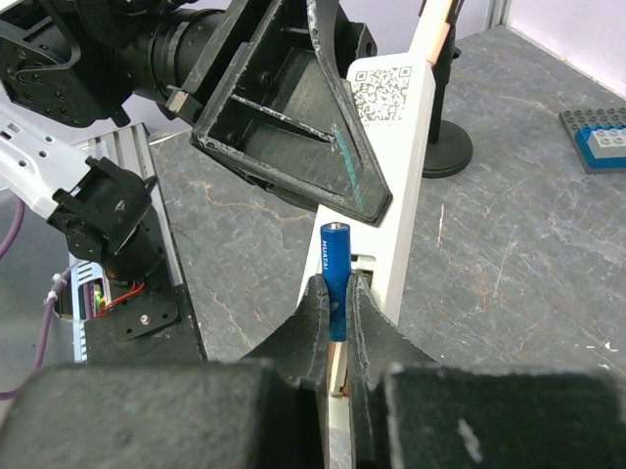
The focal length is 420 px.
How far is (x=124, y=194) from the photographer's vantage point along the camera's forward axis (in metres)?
0.440

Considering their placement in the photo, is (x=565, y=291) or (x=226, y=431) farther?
(x=565, y=291)

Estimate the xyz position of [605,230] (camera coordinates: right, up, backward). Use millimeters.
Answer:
(354, 5, -482)

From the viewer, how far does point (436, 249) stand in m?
0.499

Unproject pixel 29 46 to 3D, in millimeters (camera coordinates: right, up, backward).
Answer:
(-161, 108, -252)

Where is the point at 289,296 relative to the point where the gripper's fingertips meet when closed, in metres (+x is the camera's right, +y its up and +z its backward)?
(-0.036, -0.053, -0.338)

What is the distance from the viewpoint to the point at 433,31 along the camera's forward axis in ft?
1.373

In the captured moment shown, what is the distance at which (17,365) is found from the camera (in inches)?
18.93

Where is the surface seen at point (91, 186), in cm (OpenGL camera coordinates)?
(-21.4, 4.7, -42.5)

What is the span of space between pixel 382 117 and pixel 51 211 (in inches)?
14.40

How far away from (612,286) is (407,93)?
1.355 ft

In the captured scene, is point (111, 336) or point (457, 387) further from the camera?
point (111, 336)

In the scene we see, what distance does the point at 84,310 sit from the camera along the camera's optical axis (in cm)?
51.5

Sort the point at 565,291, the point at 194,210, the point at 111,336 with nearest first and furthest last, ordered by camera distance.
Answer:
the point at 565,291, the point at 111,336, the point at 194,210

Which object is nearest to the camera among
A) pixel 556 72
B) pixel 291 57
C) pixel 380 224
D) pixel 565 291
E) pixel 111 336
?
pixel 380 224

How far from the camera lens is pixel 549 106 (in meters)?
0.636

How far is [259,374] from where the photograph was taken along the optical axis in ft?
0.114

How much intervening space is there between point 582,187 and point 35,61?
1.914ft

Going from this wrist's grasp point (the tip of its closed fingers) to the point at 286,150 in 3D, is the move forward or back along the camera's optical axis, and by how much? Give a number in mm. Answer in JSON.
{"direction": "forward", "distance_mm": 28}

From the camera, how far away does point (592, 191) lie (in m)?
0.519

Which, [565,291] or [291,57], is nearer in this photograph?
[291,57]

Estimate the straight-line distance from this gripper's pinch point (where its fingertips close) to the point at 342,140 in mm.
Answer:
57

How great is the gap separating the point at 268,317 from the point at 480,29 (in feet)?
2.403

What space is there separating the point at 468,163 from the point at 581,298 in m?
0.234

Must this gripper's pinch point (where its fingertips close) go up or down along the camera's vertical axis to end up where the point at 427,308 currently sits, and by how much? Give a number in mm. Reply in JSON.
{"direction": "down", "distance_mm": 63}

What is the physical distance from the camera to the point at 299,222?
55.5 cm

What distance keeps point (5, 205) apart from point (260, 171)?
643 mm
